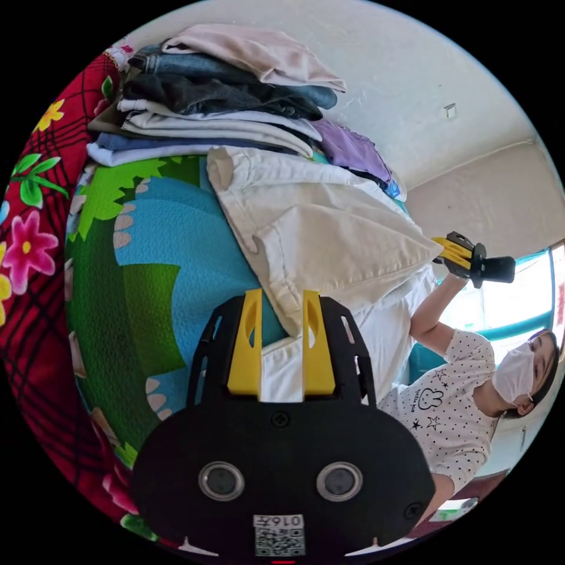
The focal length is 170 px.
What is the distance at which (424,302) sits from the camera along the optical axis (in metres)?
0.46

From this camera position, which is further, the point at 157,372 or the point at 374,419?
the point at 157,372

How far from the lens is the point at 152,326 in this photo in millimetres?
158

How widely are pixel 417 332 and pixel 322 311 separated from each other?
629mm

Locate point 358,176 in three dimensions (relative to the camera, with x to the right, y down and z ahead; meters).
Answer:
(0.313, -0.486, 0.581)

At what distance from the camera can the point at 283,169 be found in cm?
26.3

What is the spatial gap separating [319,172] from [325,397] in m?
0.42

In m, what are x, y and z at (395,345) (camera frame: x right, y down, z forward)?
(0.348, 0.179, 0.442)

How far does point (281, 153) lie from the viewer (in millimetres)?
263

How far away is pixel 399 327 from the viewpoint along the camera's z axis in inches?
18.18

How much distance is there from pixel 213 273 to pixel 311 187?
30.7cm

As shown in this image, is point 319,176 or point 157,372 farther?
point 319,176

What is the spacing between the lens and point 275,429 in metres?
0.04

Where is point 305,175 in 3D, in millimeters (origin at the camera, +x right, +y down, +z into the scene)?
(40, -242, 307)

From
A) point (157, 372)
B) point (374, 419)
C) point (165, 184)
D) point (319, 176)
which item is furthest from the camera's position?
point (319, 176)

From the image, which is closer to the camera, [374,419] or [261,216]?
[374,419]

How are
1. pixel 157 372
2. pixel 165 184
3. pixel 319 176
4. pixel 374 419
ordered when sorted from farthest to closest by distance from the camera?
pixel 319 176, pixel 165 184, pixel 157 372, pixel 374 419

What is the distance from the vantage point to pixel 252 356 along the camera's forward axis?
7.4 centimetres

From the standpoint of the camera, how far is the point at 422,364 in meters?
2.25

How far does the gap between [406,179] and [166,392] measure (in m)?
2.43

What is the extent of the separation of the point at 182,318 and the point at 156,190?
20.7cm

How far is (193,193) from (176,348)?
0.23 meters

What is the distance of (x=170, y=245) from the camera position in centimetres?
19.1
